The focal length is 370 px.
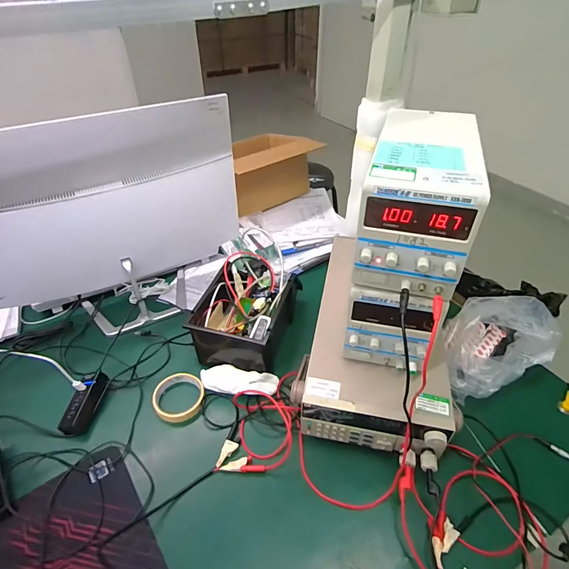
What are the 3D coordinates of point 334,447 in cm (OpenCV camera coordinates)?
(8.1, 26.4, 59.8)

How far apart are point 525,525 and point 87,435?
0.686m

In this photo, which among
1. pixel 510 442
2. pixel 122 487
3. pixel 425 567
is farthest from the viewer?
pixel 510 442

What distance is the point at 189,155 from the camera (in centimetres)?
77.6

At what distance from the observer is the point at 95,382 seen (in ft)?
2.191

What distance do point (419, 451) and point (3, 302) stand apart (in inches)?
33.98

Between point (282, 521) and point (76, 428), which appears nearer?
point (282, 521)

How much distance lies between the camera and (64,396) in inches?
28.06

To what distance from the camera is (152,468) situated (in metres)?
0.578

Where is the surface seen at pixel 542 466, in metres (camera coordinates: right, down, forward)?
(0.398, 0.281, 0.573)

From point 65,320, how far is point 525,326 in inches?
36.81

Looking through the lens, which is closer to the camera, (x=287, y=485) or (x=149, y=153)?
(x=287, y=485)

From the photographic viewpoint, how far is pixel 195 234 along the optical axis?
0.886 m

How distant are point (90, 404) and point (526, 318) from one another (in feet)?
2.634

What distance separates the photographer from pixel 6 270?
76.5 centimetres

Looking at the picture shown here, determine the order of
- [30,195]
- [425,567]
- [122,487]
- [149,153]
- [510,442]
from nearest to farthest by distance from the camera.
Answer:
[425,567]
[122,487]
[510,442]
[30,195]
[149,153]

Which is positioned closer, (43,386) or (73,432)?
(73,432)

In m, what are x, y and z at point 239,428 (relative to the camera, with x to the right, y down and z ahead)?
(-0.076, 0.243, 0.623)

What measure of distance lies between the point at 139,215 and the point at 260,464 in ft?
1.941

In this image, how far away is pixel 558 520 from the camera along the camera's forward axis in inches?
20.09

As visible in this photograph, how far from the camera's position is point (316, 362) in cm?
60.8

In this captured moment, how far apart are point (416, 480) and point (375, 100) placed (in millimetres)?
659

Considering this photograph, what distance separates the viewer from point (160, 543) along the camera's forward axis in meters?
0.496
